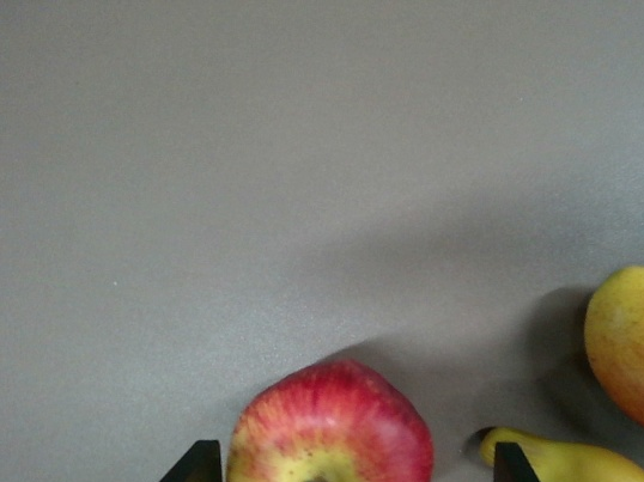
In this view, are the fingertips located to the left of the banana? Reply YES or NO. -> YES
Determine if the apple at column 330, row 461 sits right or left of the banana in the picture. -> Left
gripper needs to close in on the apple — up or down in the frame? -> Up
